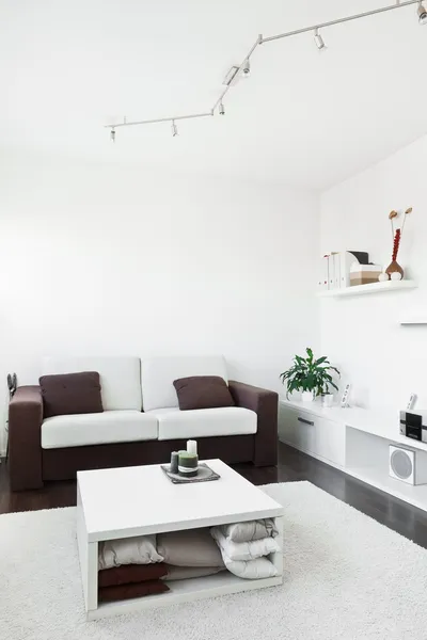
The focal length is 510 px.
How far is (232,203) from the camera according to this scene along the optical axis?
5309 mm

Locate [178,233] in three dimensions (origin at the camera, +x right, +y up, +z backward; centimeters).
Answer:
(-35, 87, -511)

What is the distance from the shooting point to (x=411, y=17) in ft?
8.29

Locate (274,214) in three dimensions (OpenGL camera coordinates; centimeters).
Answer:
(65, 112, -546)

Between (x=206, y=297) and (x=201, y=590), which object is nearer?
(x=201, y=590)

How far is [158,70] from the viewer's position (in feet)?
10.0

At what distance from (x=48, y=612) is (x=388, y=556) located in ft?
5.25

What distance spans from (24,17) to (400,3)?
5.97ft

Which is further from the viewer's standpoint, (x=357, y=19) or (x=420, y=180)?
(x=420, y=180)

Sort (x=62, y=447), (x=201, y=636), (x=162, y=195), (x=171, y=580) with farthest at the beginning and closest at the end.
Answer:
1. (x=162, y=195)
2. (x=62, y=447)
3. (x=171, y=580)
4. (x=201, y=636)

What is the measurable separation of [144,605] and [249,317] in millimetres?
3508

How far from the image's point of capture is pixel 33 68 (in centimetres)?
305

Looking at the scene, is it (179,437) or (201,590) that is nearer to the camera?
(201,590)

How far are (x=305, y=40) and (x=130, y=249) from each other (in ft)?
8.81

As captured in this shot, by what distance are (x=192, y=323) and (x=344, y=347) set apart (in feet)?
5.04

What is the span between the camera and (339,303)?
5211 millimetres

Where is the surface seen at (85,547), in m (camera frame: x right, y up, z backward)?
(-0.53, -0.94, -2.12)

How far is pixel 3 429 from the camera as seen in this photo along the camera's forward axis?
451cm

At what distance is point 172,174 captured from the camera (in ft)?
16.7

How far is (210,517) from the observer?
7.17 ft

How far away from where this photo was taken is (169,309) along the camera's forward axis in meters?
5.04

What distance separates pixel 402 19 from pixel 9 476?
383cm

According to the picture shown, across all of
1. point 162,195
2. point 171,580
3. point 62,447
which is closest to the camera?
point 171,580
